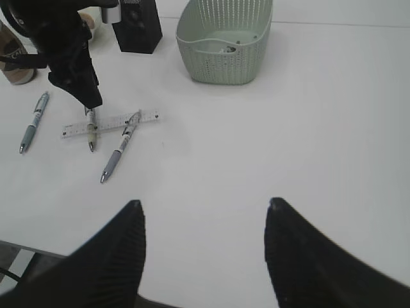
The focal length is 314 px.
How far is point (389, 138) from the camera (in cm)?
45.9
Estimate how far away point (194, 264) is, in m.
0.37
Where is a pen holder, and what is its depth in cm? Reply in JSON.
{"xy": [137, 26], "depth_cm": 61.6}
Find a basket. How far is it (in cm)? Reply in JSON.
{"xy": [224, 45], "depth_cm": 52.0}
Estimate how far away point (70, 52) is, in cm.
36.5
